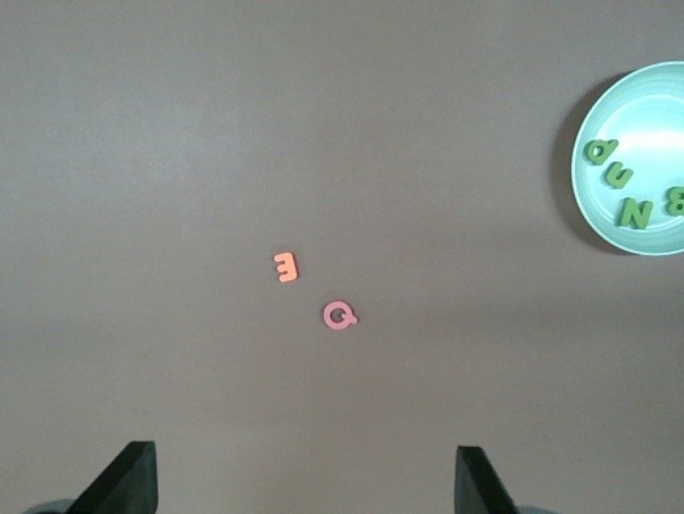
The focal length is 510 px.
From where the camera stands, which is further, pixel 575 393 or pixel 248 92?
pixel 575 393

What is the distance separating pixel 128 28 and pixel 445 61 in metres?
0.337

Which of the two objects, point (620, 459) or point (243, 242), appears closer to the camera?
point (243, 242)

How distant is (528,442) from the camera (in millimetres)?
611

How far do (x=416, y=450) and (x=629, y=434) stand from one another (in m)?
0.260

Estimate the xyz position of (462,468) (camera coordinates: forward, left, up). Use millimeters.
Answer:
(138, -33, -58)

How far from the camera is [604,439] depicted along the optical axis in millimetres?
610

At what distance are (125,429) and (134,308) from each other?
0.507 ft

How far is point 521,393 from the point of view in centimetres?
60.2

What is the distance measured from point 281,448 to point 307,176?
0.329 metres

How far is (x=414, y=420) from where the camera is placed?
607 millimetres

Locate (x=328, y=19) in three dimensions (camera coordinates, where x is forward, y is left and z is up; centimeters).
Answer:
(54.0, 1.4, 24.8)

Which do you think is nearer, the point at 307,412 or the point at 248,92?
the point at 248,92

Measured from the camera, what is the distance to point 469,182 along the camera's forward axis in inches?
22.23

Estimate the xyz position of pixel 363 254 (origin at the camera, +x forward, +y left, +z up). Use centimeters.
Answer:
(57.7, -2.3, 0.2)

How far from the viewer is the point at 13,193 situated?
56.8 centimetres

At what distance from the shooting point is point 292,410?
1.989ft

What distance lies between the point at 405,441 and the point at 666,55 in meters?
0.516

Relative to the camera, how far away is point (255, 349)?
1.950 feet

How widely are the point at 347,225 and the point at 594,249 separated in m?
0.281

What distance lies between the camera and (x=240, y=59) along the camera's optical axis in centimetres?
54.6
